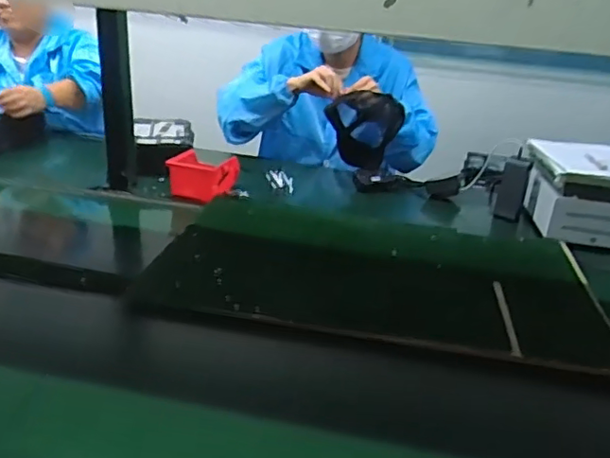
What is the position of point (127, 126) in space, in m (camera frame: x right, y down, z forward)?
(-0.349, -0.202, 1.102)

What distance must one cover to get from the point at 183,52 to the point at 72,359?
35.28 inches

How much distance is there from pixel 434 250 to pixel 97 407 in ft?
1.94

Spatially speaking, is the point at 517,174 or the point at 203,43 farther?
the point at 203,43

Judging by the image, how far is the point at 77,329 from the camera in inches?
45.60

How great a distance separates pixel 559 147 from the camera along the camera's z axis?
3.982ft

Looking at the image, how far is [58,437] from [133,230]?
0.63 m

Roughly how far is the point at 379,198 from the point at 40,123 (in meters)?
0.89

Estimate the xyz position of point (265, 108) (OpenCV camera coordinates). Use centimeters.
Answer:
(-9.6, -29.3, 135.9)

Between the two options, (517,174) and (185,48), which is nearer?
(517,174)

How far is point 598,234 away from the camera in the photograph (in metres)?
1.05

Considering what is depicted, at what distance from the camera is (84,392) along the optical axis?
0.67 m

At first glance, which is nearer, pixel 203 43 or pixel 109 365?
pixel 109 365

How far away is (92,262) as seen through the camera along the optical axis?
5.596 ft

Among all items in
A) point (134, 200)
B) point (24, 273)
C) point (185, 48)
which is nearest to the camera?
point (24, 273)

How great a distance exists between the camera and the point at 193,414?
0.69 m

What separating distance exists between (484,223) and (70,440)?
3.059ft

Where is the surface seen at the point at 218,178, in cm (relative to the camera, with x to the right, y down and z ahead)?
(-17.5, -10.3, 113.8)

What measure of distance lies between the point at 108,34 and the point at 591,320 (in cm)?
93.9

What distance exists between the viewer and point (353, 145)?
1389mm

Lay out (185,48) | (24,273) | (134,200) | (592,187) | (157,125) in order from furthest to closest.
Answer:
1. (185,48)
2. (157,125)
3. (134,200)
4. (592,187)
5. (24,273)

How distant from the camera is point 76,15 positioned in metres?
1.40

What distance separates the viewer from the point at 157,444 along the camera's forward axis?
2.057 feet
